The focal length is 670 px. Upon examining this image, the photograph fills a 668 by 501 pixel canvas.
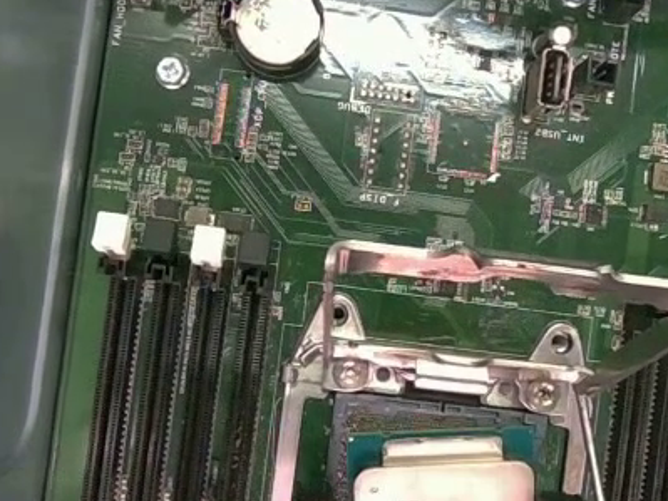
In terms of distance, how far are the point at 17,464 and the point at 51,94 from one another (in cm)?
8.1

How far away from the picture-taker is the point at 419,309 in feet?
0.532

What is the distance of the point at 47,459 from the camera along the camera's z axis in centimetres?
16.2

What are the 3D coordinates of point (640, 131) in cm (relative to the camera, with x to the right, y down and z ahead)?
(7.8, -3.0, 16.3)

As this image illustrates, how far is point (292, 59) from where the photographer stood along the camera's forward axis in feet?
0.521

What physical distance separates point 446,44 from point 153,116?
0.074 meters

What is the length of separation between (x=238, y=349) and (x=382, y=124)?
0.065 metres

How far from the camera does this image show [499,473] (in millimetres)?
149

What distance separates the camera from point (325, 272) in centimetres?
16.2

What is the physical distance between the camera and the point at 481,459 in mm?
152

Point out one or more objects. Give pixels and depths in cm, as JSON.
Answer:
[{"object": "metal bracket", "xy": [518, 270], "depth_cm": 16.2}]

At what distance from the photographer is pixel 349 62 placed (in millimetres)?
164

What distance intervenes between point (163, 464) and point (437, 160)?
0.323ft

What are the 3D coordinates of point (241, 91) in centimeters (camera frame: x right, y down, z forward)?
(-2.2, -3.9, 16.4)

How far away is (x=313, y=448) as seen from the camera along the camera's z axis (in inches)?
6.33
